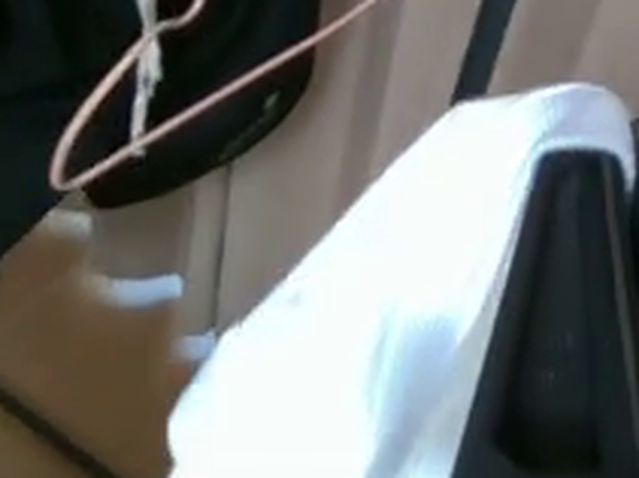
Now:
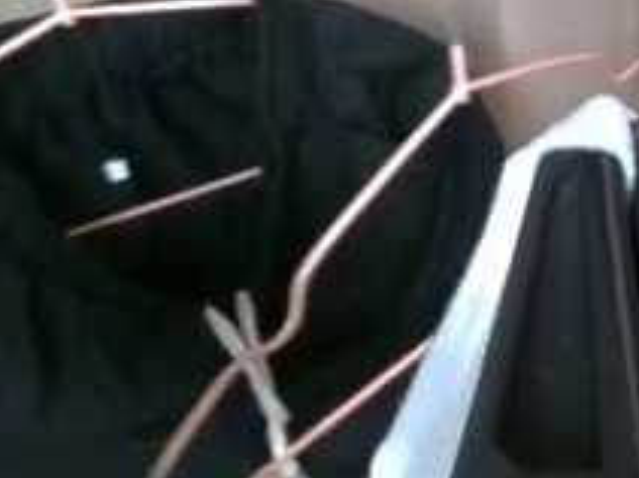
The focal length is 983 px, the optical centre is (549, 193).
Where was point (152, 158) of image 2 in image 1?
out of view
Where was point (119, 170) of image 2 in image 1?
out of view
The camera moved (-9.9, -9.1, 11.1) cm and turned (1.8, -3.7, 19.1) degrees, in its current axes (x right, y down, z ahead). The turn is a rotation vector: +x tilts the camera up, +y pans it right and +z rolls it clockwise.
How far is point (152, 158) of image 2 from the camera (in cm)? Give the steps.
Same point in image 1: out of view, so can't triangulate
Estimated depth ~ 60.3 cm
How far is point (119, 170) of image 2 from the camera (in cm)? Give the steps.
Same point in image 1: out of view, so can't triangulate
Estimated depth ~ 59.6 cm
